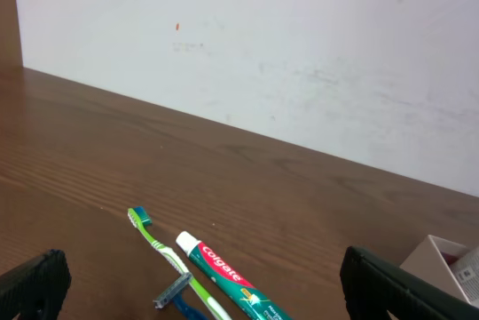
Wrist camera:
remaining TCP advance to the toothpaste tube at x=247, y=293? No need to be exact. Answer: ~4 in
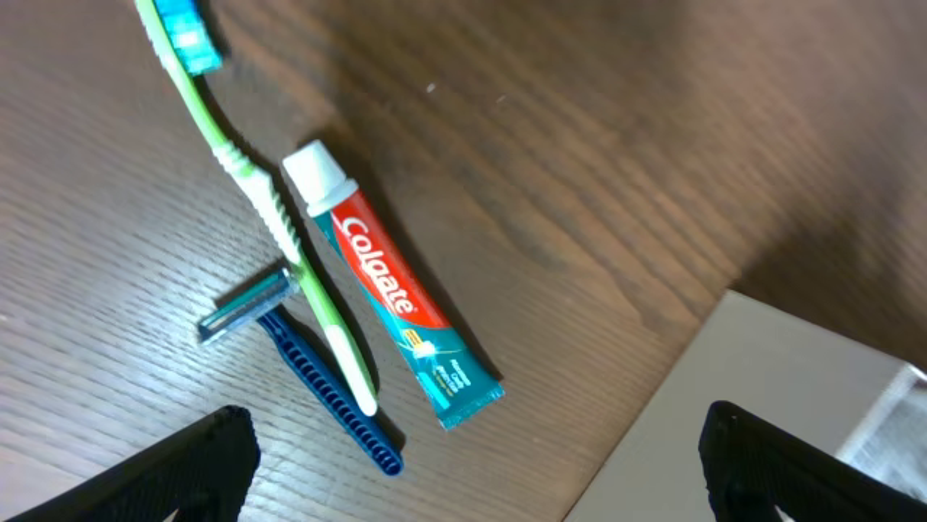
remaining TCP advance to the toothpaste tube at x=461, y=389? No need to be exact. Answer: ~4 in
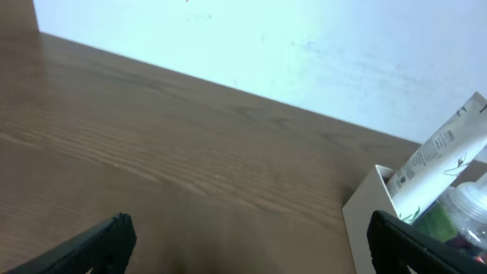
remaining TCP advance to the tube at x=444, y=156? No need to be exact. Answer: ~5 in
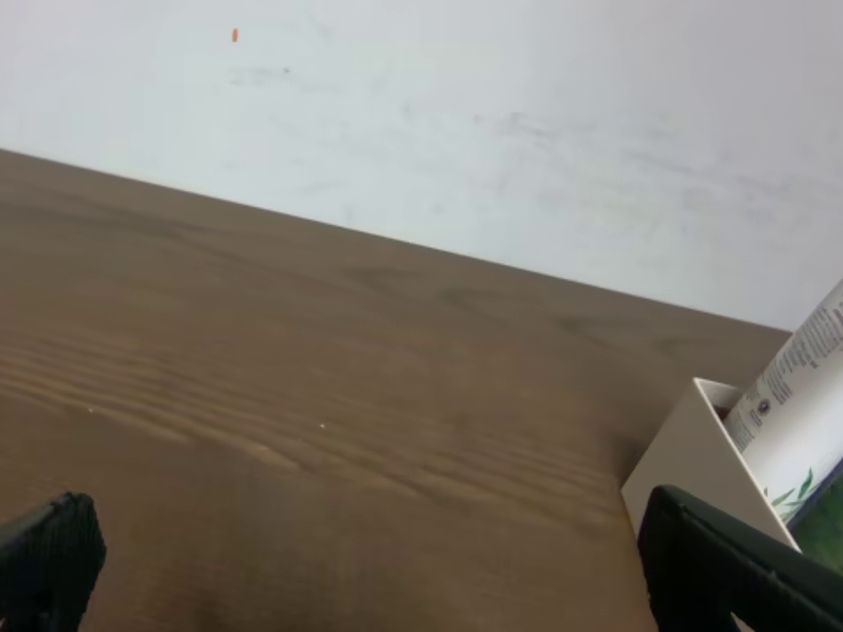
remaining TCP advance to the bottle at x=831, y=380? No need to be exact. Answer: ~5 in
